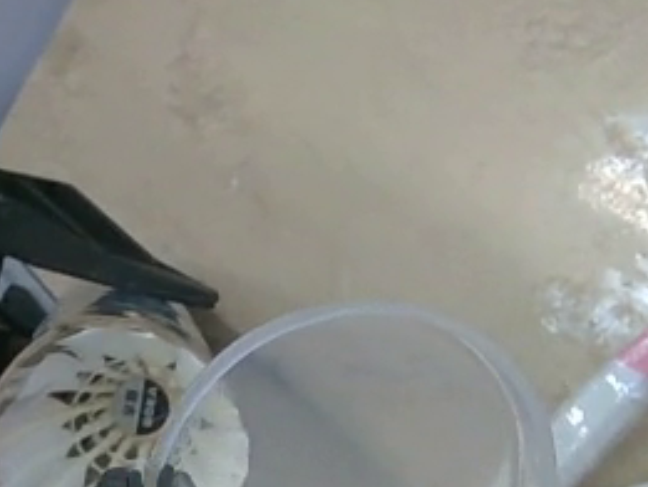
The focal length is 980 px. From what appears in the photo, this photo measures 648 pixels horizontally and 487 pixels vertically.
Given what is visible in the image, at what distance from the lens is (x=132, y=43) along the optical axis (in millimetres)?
739

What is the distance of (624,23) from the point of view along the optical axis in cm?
50.2

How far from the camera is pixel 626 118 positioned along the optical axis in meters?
0.484

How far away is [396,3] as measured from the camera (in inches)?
23.33

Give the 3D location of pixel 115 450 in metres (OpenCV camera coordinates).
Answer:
(-0.054, 0.054, 0.246)

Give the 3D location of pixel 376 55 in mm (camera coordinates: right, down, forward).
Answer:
(27, -106, 589)

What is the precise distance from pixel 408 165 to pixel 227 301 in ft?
0.447

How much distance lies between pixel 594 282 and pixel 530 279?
3.1cm

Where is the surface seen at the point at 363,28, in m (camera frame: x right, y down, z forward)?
(0.021, -0.124, 0.601)

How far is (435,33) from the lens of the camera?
0.569 m

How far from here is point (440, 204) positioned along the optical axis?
52.8cm

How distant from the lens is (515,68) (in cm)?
53.0

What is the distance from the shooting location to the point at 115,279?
0.308 metres

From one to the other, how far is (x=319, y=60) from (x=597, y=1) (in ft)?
0.551

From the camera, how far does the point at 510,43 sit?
1.760ft
